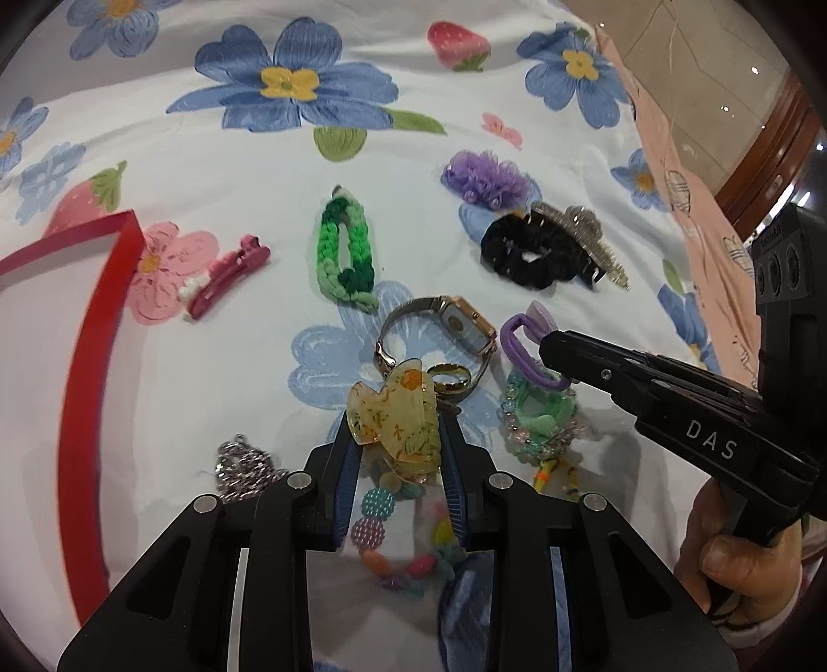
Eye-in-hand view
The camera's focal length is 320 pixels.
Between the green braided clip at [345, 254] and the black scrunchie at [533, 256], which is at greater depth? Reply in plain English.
Of the green braided clip at [345, 254] and the black scrunchie at [533, 256], the camera is farther from the black scrunchie.
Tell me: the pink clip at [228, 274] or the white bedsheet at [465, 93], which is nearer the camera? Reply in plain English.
Out of the pink clip at [228, 274] and the white bedsheet at [465, 93], closest to the camera is the pink clip.
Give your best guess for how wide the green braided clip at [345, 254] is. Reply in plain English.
Measured across, the green braided clip at [345, 254] comes to 3.5 cm.
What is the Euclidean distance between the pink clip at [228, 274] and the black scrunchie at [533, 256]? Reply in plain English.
distance from the pink clip at [228, 274] to the black scrunchie at [533, 256] is roughly 20.9 cm
